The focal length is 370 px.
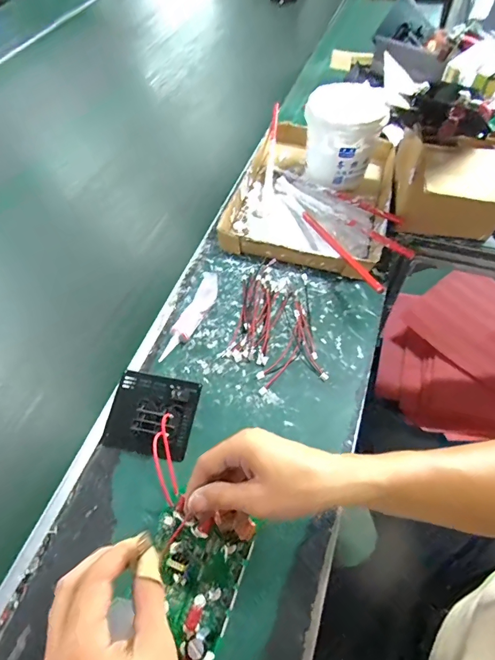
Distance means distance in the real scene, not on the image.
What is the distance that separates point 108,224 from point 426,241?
1.469 metres

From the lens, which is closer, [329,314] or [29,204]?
[329,314]

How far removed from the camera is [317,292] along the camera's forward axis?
524 mm

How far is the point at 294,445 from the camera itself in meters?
0.312

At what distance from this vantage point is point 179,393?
0.419 meters

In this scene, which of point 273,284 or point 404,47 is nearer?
point 273,284

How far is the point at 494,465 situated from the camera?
30.9 cm

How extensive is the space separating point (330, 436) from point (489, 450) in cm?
15.2

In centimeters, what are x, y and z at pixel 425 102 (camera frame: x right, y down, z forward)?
(20.4, -26.1, 43.0)

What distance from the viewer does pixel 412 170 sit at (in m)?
0.505

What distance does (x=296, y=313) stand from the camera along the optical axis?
1.650 feet

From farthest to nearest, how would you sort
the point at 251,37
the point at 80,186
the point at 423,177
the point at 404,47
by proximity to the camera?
the point at 80,186, the point at 251,37, the point at 404,47, the point at 423,177

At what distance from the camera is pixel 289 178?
2.119 feet

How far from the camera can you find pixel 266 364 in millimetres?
465

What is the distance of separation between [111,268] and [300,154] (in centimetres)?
124.9

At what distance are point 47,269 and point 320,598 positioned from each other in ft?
5.133

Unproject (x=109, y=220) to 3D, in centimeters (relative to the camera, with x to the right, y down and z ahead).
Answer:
(-62.1, -49.5, 168.7)

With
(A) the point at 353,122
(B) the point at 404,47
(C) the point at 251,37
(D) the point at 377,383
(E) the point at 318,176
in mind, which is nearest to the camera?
(A) the point at 353,122

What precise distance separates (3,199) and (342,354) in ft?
5.027

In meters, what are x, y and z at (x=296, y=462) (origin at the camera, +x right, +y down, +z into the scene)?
(0.038, 0.102, 0.288)

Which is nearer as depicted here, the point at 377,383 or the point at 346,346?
the point at 346,346

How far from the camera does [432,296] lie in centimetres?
101.9

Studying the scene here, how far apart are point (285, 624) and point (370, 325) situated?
336 millimetres
